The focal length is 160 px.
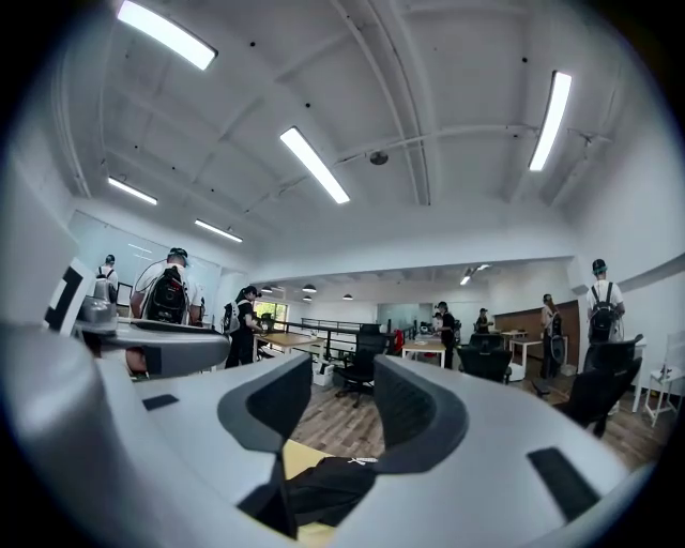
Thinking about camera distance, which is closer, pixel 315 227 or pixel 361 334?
pixel 361 334

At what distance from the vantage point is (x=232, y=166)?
7.989 feet

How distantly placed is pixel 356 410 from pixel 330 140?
384.5 centimetres

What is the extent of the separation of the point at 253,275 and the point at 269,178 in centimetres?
326.8

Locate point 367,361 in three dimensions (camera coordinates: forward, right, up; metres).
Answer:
(2.360, 0.356, -1.366)

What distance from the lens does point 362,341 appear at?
2.58 meters

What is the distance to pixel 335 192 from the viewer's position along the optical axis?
200.1 centimetres

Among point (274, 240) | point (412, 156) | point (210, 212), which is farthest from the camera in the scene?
point (274, 240)

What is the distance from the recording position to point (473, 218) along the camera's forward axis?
2.39 meters

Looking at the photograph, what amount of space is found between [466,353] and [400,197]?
9.683 feet

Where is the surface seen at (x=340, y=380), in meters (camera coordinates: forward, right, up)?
(2.534, -0.075, -1.853)

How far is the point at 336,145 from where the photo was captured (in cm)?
208.4

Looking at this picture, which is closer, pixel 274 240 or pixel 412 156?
pixel 412 156

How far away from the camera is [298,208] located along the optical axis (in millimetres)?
3713

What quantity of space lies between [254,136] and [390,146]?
7.164 ft

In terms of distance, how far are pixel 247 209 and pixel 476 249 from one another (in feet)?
17.18

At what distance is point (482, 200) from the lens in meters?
2.36

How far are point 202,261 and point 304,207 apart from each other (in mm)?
3249

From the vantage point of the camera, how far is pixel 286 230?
184.04 inches

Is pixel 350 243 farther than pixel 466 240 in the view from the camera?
Yes

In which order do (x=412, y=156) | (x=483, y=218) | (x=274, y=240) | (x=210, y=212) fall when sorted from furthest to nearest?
1. (x=274, y=240)
2. (x=210, y=212)
3. (x=483, y=218)
4. (x=412, y=156)

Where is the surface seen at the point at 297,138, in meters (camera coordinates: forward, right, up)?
(1.264, -0.472, 1.339)

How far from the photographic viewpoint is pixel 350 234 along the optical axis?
11.611 feet
